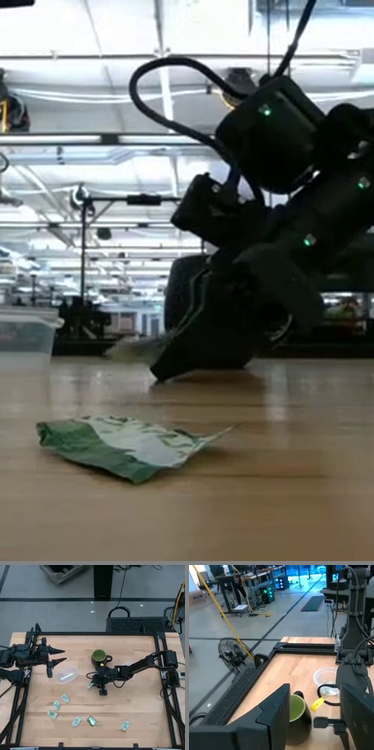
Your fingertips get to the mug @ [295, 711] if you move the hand 20 mm left, 209 mm down and 248 mm forward.
